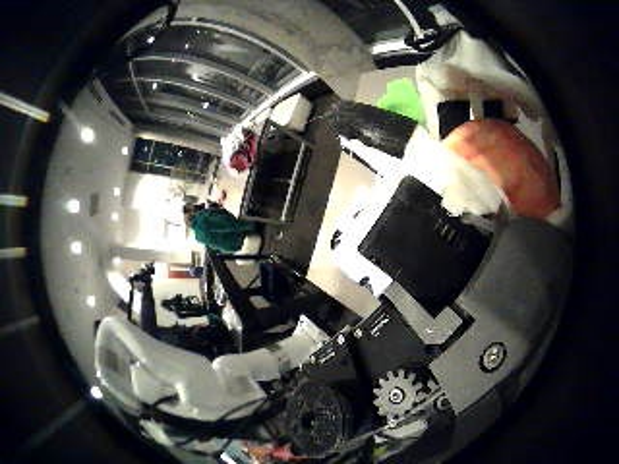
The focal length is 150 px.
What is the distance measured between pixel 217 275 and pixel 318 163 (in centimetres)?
136.8

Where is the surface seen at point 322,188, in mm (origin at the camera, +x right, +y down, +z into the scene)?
(151, -397, 1393)

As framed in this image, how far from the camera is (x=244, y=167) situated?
1.195 m

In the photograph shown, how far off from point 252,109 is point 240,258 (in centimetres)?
348.8

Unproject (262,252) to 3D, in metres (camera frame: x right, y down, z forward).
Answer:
(-0.649, 0.341, 2.059)

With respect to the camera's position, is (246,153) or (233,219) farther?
(233,219)

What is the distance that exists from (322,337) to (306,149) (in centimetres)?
179.5

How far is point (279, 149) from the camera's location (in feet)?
6.554

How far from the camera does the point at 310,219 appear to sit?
1457 millimetres

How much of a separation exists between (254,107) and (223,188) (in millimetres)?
2445

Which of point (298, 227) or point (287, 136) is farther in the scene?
point (287, 136)

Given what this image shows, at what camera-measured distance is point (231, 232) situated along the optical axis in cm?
168.0

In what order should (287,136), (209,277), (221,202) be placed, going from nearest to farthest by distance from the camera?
(209,277) < (221,202) < (287,136)

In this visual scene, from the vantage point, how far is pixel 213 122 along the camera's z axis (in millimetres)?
3545

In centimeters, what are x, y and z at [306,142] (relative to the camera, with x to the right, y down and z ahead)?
(-0.1, -92.3, 140.5)

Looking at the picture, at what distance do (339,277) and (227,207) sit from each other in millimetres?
1490

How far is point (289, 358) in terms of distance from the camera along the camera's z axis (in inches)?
12.92

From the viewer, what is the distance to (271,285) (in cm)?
125.0

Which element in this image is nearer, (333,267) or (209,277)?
(333,267)

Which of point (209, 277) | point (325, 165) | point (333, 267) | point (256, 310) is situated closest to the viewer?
point (333, 267)

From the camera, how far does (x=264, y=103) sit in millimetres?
2196

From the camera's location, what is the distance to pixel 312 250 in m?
1.399

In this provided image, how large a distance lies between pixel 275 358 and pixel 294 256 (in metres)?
1.257
